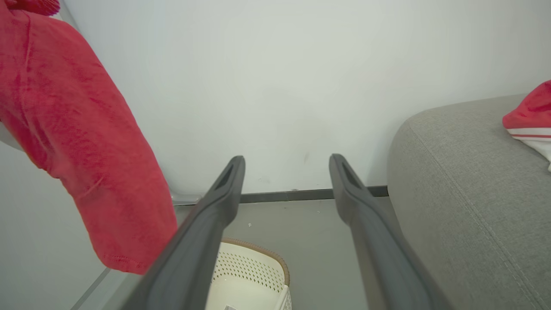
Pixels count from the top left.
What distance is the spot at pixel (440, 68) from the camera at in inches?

Estimated at 18.0 inches.

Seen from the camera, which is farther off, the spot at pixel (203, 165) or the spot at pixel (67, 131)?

That's the spot at pixel (203, 165).

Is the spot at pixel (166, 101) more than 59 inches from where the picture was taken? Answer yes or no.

No

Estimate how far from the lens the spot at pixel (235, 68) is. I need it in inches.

It's roughly 21.7 inches from the lens.

